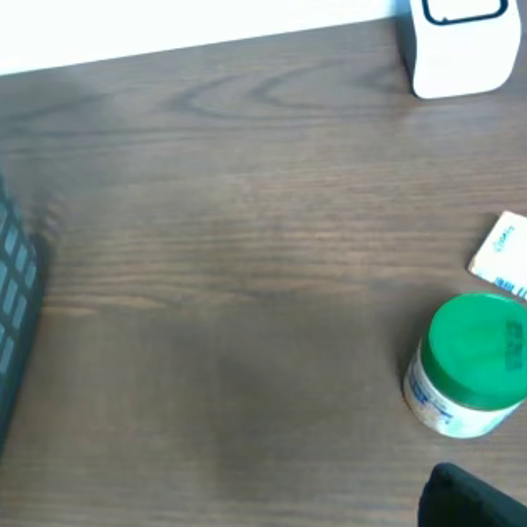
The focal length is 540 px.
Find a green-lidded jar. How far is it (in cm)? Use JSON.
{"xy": [479, 366], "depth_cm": 30.3}
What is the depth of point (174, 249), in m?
0.48
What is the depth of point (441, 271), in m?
0.43
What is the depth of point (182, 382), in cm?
41.6
